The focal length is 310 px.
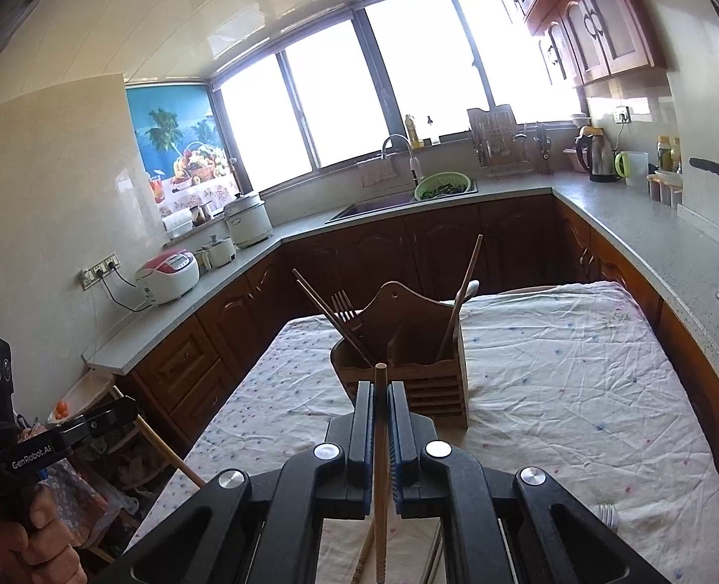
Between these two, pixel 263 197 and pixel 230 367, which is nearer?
pixel 230 367

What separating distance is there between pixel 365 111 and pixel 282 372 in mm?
1963

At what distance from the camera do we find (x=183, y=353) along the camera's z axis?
1061mm

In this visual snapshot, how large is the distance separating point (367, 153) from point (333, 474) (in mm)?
2201

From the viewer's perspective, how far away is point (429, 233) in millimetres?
1430

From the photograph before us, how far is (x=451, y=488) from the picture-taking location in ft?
0.196

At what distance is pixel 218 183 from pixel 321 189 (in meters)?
0.861

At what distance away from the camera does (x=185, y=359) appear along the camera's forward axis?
3.497 feet

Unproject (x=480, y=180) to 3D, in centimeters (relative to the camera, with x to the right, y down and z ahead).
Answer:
(65.5, -62.0, 153.6)

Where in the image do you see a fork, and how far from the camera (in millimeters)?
[343, 307], 403 millimeters

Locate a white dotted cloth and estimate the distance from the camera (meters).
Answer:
(571, 367), 0.364 meters

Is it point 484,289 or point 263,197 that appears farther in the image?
point 263,197

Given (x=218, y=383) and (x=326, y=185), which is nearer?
(x=218, y=383)

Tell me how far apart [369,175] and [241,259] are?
96.8cm

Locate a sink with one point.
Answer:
[385,206]

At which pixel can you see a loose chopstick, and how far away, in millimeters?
[357, 573], 214 millimeters

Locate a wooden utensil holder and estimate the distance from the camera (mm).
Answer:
(410,367), 327 mm

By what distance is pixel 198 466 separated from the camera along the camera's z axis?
16.09 inches

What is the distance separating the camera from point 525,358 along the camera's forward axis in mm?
419

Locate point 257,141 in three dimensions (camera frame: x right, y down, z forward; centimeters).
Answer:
(-84.9, -124.9, 225.8)

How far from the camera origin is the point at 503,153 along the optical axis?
1.443 m

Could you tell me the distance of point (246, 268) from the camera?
1450 millimetres
